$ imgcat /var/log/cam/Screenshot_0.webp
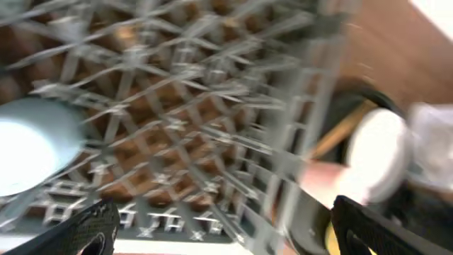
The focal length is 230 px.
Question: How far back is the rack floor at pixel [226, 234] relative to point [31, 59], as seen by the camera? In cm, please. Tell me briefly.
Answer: About 11.9cm further away.

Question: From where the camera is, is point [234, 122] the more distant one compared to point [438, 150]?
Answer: No

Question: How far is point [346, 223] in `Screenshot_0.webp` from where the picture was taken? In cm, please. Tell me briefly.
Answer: Point [346, 223] in `Screenshot_0.webp` sits about 8.5cm away.

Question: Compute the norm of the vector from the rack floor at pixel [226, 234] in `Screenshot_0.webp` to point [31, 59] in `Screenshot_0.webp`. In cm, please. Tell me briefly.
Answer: Estimated: 32.1cm.

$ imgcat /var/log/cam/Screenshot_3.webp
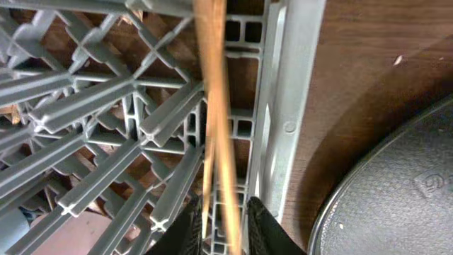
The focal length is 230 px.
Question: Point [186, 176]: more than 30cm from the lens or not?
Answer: No

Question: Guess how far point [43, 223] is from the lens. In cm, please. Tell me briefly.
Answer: I'd say 17.8cm.

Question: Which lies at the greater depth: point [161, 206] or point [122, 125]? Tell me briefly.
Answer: The more distant is point [122, 125].

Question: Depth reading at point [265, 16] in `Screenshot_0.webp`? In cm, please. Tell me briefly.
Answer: Roughly 33.2cm.

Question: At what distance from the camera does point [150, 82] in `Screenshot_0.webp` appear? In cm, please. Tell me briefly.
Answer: Estimated at 27.7cm.

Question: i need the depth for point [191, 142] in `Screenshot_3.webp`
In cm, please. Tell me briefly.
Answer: Its depth is about 18.9cm.

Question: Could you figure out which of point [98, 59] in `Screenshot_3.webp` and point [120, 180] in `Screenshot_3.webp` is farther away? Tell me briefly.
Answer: Point [120, 180] in `Screenshot_3.webp` is more distant.

